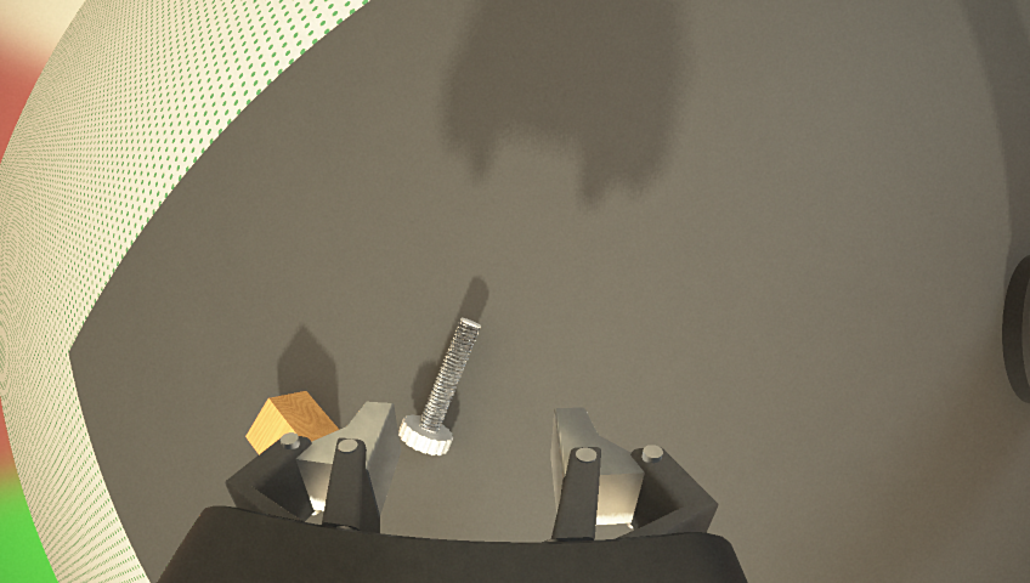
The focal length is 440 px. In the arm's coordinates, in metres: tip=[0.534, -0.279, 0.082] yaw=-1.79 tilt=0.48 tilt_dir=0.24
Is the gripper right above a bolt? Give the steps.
Bolt: at (429, 425)
Spot straight below the gripper: (529, 388)
Offset right in the image ≈ -0.041 m
Offset up in the image ≈ -0.016 m
Image right, in the arm's axes = (cos(yaw), sin(yaw)) = (cos(-1.79), sin(-1.79)) = (-0.217, -0.976)
Image up, in the arm's axes = (-sin(yaw), cos(yaw)) = (0.976, -0.217)
Move = offset right × image right + offset up × image up = -0.041 × (-0.217, -0.976) + (-0.016) × (0.976, -0.217) = (-0.007, 0.043) m
Goal = tip + move = (0.534, -0.279) + (-0.007, 0.043) = (0.527, -0.236) m
Distance to move = √((-0.007)² + 0.043²) = 0.044 m
Lined up (within 0.02 m)? 0.044 ≥ 0.02, so no
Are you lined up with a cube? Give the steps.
Cube: at (289, 419)
Spot straight below the gripper: (529, 388)
Offset right in the image ≈ -0.112 m
Offset up in the image ≈ -0.020 m
Image right, in the arm's axes = (cos(yaw), sin(yaw)) = (cos(-1.79), sin(-1.79)) = (-0.217, -0.976)
Image up, in the arm's axes = (-sin(yaw), cos(yaw)) = (0.976, -0.217)
Move = offset right × image right + offset up × image up = -0.112 × (-0.217, -0.976) + (-0.020) × (0.976, -0.217) = (0.005, 0.114) m
Goal = tip + move = (0.534, -0.279) + (0.005, 0.114) = (0.539, -0.165) m
Distance to move = √(0.005² + 0.114²) = 0.114 m
Lined up (within 0.02 m)? 0.114 ≥ 0.02, so no
